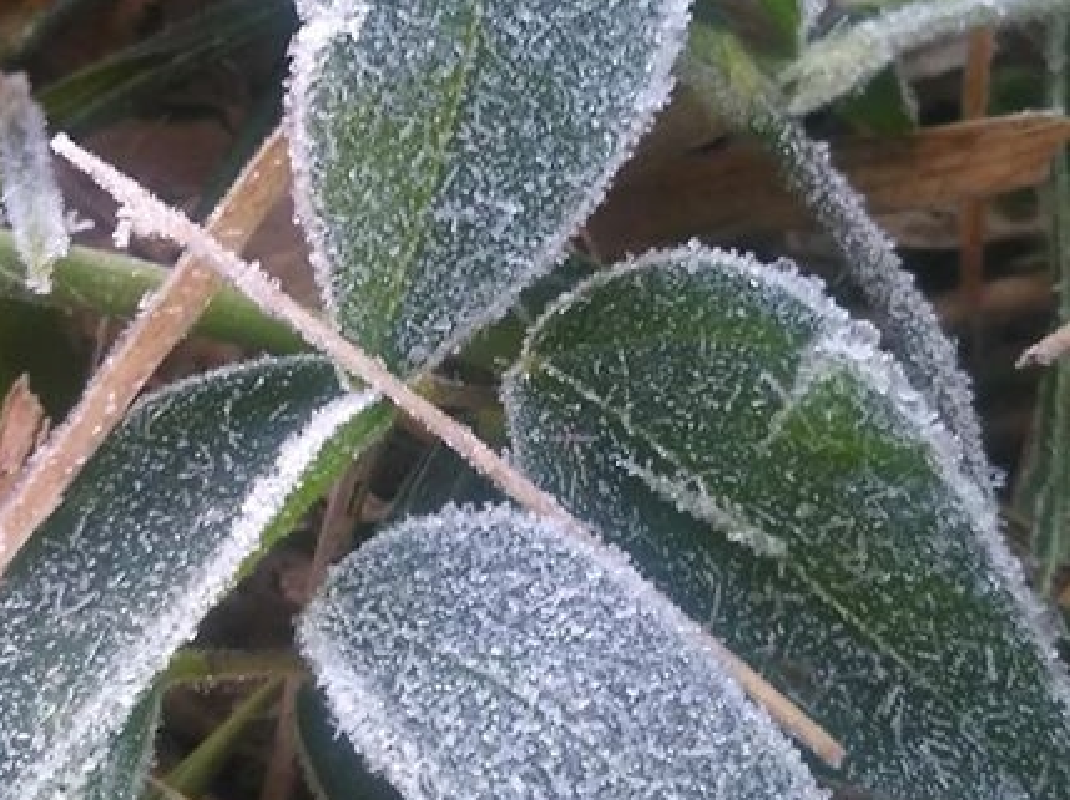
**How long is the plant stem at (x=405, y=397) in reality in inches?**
1.7 inches

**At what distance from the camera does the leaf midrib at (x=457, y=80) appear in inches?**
5.7 inches

